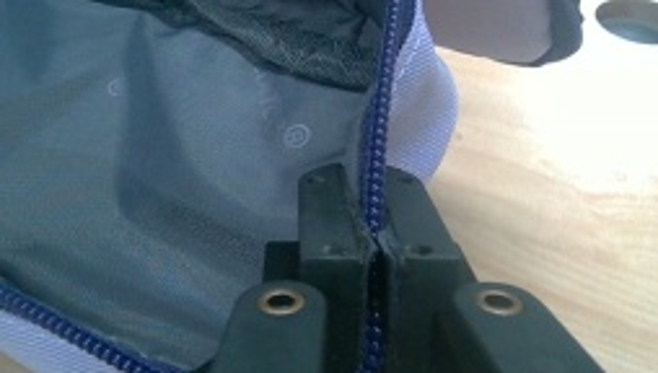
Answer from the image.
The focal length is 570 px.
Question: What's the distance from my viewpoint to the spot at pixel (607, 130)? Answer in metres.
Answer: Approximately 0.273 metres

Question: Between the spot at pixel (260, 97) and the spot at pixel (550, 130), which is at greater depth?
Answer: The spot at pixel (550, 130)

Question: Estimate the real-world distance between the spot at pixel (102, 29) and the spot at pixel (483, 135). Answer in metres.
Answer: Approximately 0.181 metres

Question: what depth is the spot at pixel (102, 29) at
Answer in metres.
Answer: Approximately 0.162 metres

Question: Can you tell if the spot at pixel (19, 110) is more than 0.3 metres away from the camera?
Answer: Nope

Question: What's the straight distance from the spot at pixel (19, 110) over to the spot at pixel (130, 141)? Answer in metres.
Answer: Approximately 0.044 metres

